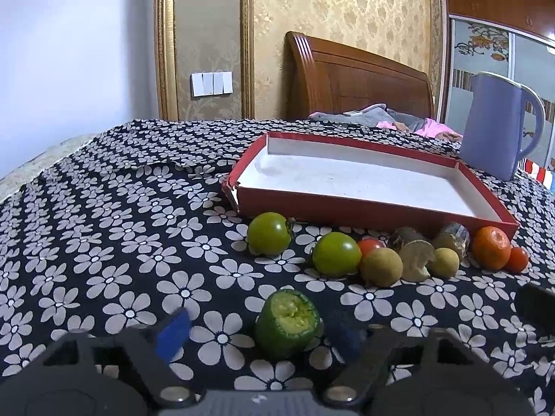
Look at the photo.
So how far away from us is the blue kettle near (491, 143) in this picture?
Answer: 42.9 cm
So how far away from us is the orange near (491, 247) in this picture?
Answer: 19.9 cm
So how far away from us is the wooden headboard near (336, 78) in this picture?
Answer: 124.4 cm
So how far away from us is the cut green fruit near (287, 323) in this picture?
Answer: 13.5 cm
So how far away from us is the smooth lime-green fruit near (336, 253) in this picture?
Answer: 19.1 cm
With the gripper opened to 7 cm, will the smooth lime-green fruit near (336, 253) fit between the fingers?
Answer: Yes
